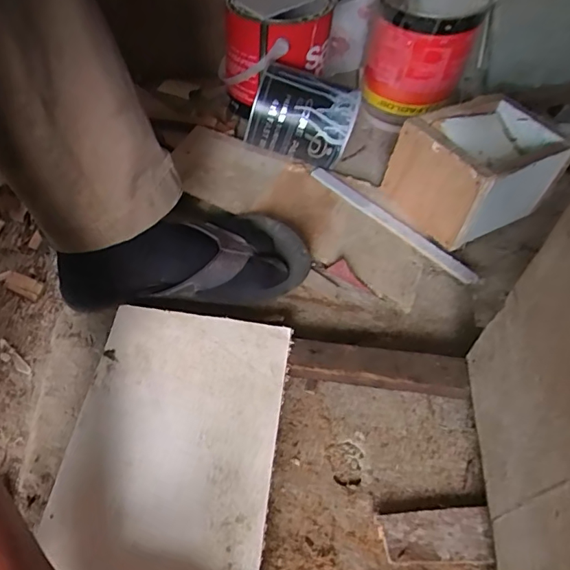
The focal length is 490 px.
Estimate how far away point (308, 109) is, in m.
0.580
